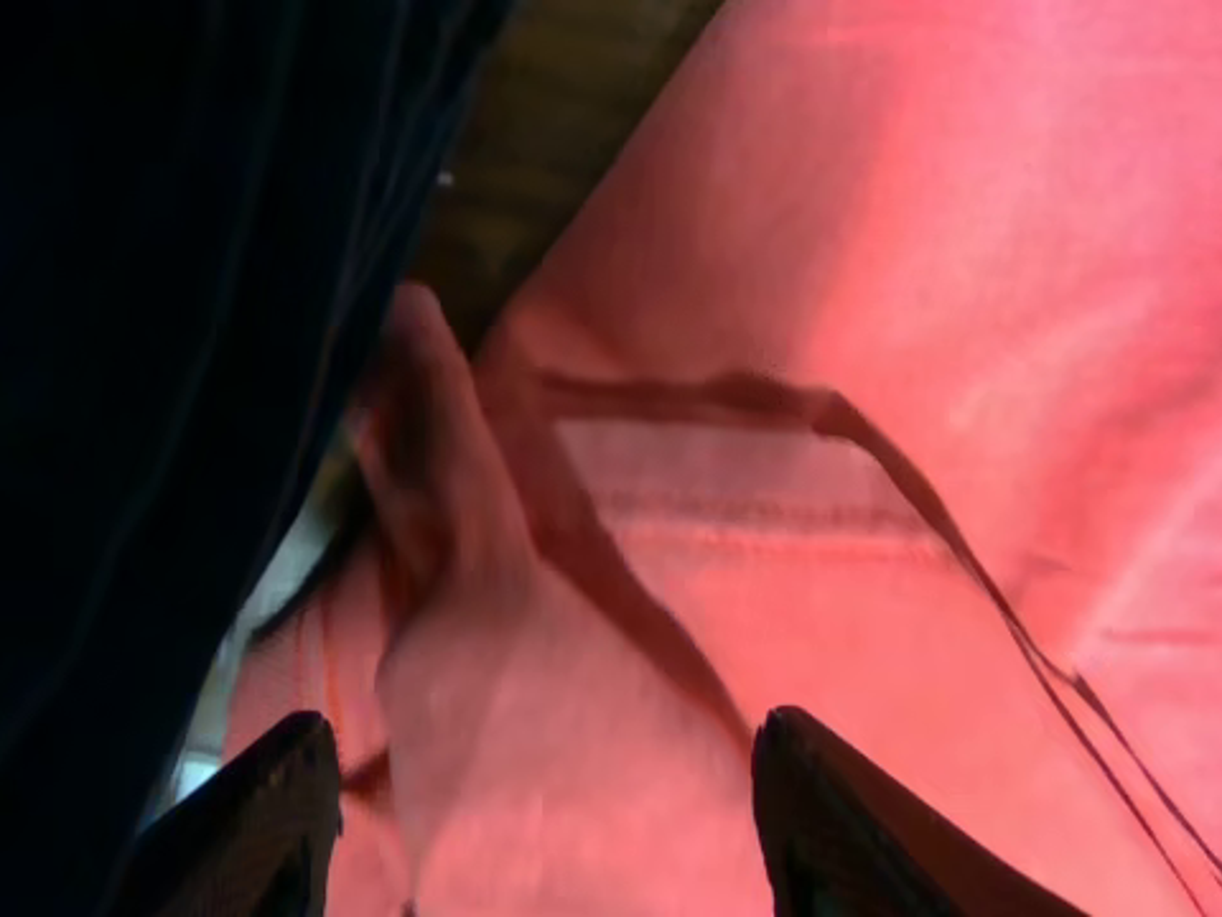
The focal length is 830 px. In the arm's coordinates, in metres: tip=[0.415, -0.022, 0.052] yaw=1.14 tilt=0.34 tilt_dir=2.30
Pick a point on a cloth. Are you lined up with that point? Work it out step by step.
Cloth: at (912, 373)
Going straight down, the gripper lands at: (497, 594)
Error right in the image ≈ 0.080 m
Error up in the image ≈ 0.041 m
Image right, in the arm's axes = (cos(yaw), sin(yaw)) = (cos(1.14), sin(1.14)) = (0.418, 0.909)
Image up, in the arm's axes = (-sin(yaw), cos(yaw)) = (-0.909, 0.418)
Move = error right × image right + error up × image up = 0.080 × (0.418, 0.909) + 0.041 × (-0.909, 0.418) = (-0.004, 0.090) m
New position = tip + move = (0.415, -0.022) + (-0.004, 0.090) = (0.411, 0.068) m
Length of the move = √((-0.004)² + 0.090²) = 0.090 m
Lined up (within 0.02 m)? 0.090 ≥ 0.02, so no
